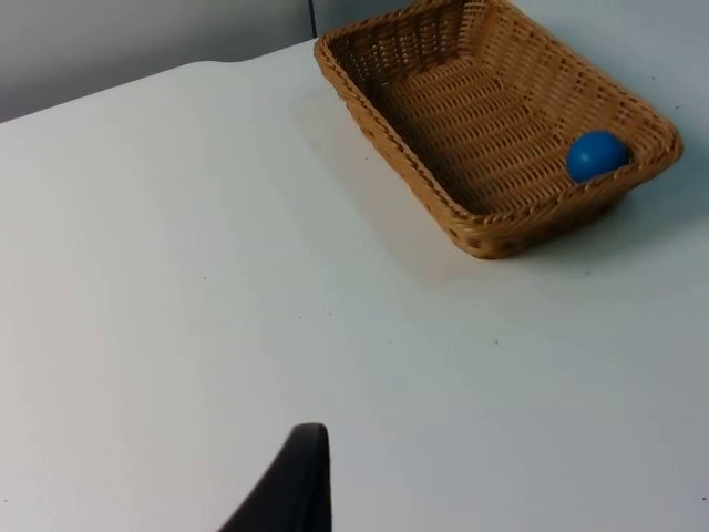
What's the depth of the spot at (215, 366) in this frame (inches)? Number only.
18.4

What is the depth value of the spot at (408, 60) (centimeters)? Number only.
66.4

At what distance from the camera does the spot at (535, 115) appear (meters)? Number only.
0.614

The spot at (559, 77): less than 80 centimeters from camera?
yes

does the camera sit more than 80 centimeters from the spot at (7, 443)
no

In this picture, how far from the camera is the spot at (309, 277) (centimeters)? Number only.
51.6

